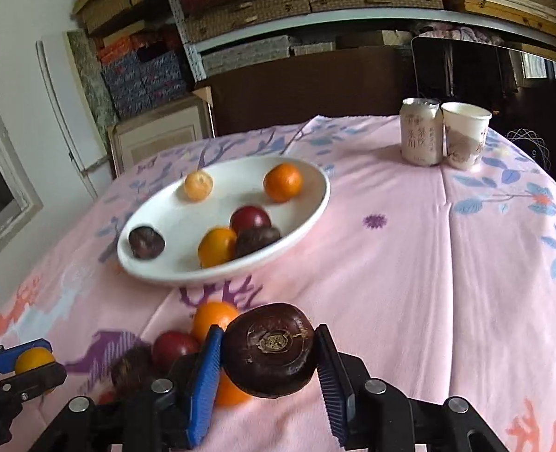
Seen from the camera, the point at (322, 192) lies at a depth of 29.8 cm.
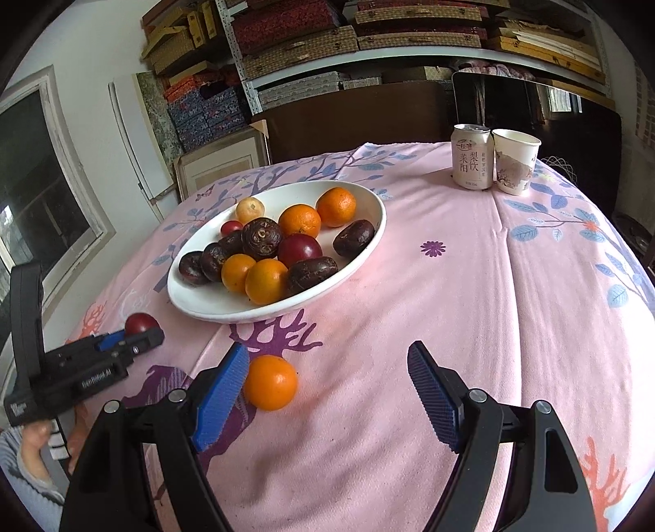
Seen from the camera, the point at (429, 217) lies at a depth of 27.6 cm.
